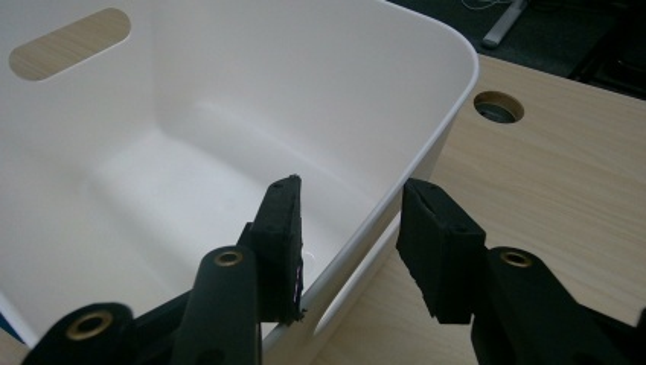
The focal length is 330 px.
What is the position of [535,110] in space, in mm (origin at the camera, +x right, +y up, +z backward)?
(218, 74, -336)

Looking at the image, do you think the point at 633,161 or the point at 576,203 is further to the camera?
the point at 633,161

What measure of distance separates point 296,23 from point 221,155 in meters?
0.125

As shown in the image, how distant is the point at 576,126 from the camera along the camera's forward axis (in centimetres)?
32.2

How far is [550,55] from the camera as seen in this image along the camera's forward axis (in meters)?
1.482

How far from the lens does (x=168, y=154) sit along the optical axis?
0.939ft

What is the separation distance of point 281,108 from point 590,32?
198.5cm

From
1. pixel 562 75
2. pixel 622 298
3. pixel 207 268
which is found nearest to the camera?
pixel 207 268

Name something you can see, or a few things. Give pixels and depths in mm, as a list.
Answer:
- bin (229, 92): 297 mm

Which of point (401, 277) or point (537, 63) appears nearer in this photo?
point (401, 277)

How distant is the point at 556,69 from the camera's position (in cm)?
142.3

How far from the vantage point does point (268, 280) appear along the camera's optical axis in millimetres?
75

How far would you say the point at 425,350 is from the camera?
0.679 ft

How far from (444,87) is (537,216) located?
5.98 inches

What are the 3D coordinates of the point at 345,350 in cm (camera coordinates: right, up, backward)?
(1.4, -10.6, -20.7)

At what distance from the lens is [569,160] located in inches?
11.69

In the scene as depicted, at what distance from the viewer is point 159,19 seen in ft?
0.872

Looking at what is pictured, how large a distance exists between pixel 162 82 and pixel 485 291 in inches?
11.92
